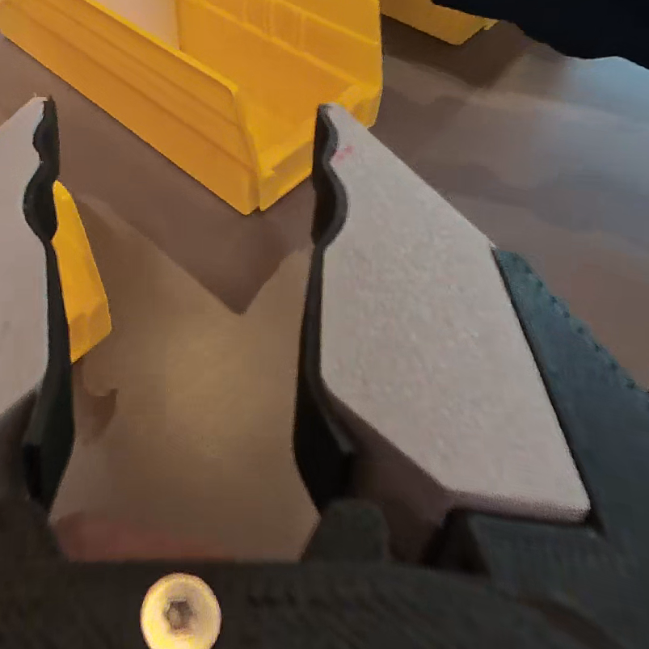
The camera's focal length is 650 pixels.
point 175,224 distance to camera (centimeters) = 35.5
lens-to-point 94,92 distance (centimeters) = 37.6
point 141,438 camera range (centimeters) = 29.4
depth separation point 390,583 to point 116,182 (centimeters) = 30.5
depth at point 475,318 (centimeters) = 8.9
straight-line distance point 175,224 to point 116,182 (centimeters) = 5.0
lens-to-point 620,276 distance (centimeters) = 36.8
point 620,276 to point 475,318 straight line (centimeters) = 30.7
